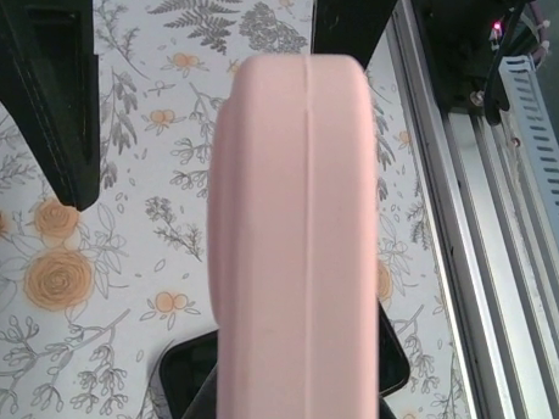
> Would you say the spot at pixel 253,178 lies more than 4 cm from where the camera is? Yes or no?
yes
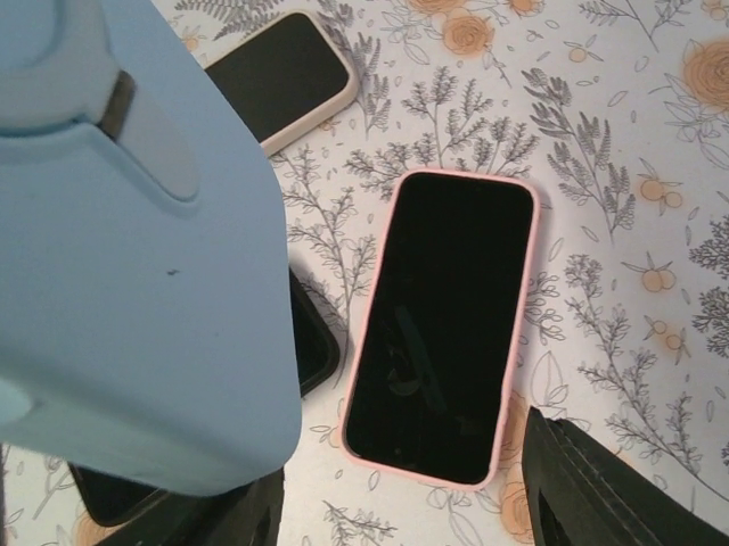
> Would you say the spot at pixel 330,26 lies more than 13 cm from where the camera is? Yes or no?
yes
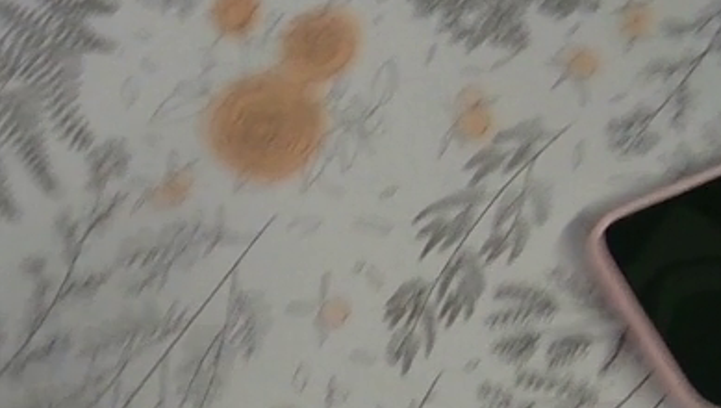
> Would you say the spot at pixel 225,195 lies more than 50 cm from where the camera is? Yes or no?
no
